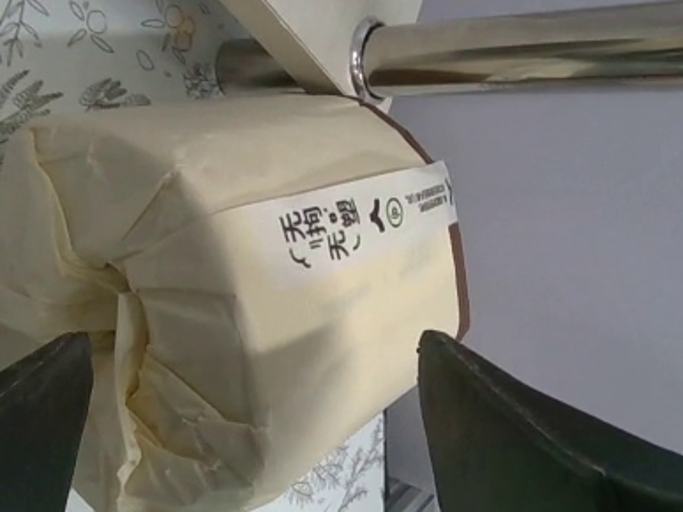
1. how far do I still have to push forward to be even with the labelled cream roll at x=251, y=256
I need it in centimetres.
1.4 cm
